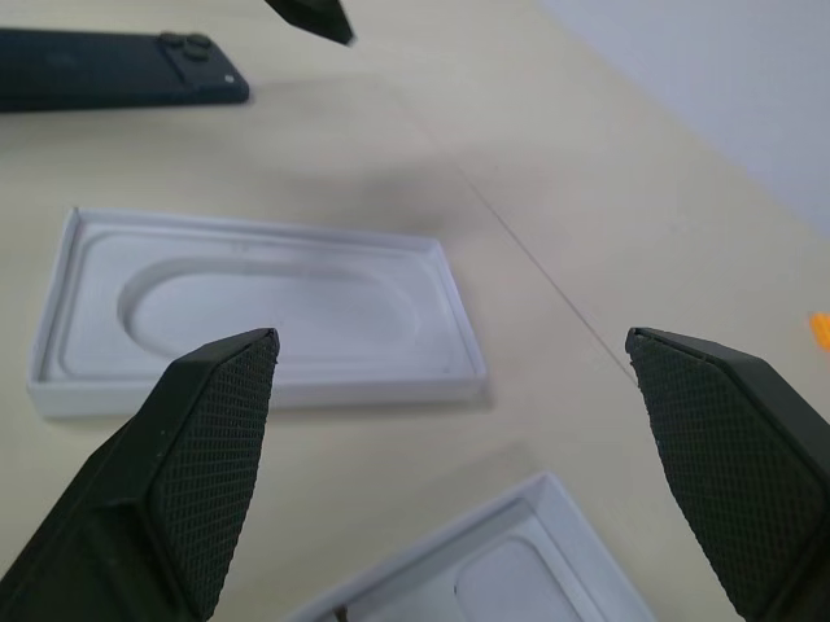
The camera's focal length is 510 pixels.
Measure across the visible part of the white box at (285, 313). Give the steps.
True size ≈ 18.7 cm
Edges: (43, 313), (464, 313)
Apparent size = 464 − 43 = 421 px
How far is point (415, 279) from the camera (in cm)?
28.4
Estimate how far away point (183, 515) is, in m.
0.062
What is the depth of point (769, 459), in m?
0.064
